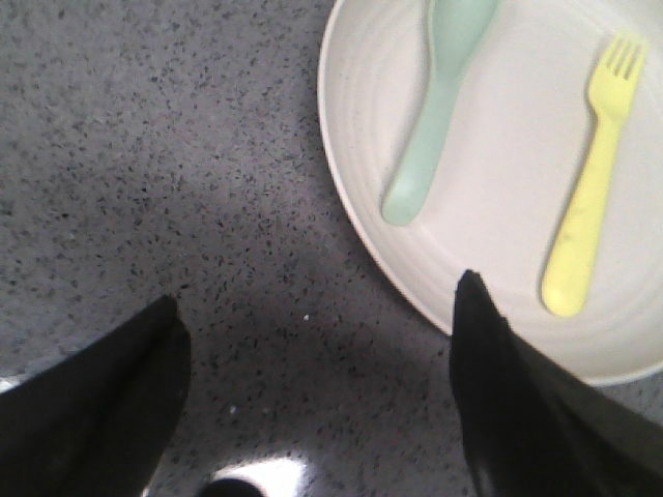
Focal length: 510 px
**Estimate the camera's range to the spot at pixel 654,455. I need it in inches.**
2.5 inches.

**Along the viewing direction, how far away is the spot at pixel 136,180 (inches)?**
8.3 inches.

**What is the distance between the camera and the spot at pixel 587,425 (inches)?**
2.8 inches.

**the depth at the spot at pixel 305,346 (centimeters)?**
21.1 centimeters.

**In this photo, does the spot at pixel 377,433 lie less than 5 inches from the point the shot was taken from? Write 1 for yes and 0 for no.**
0

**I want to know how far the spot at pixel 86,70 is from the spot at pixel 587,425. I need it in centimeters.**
22.3 centimeters.

